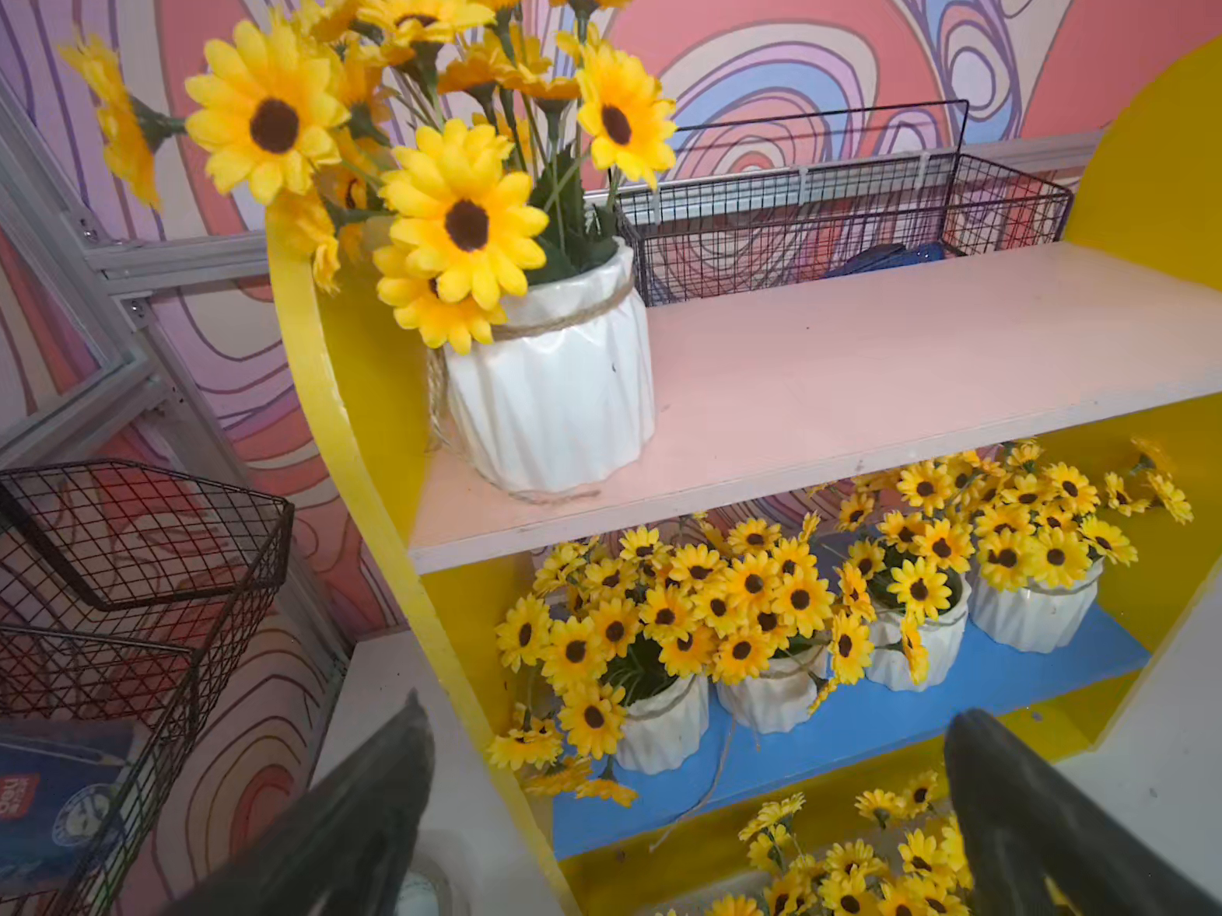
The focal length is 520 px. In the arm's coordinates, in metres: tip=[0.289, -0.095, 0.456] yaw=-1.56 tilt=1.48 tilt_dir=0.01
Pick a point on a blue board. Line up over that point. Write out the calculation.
Blue board: pixel (871, 719)
Going straight down, the gripper lands at: (694, 834)
Offset right in the image ≈ 0.130 m
Offset up in the image ≈ 0.181 m
Image right, in the arm's axes = (cos(yaw), sin(yaw)) = (cos(-1.56), sin(-1.56)) = (0.011, -1.000)
Image up, in the arm's axes = (-sin(yaw), cos(yaw)) = (1.000, 0.011)
Move = offset right × image right + offset up × image up = 0.130 × (0.011, -1.000) + 0.181 × (1.000, 0.011) = (0.182, -0.128) m
Goal = tip + move = (0.289, -0.095) + (0.182, -0.128) = (0.471, -0.223) m
Length of the move = √(0.182² + (-0.128)²) = 0.223 m
Lined up before moving (within 0.02 m)? 0.223 ≥ 0.02, so no
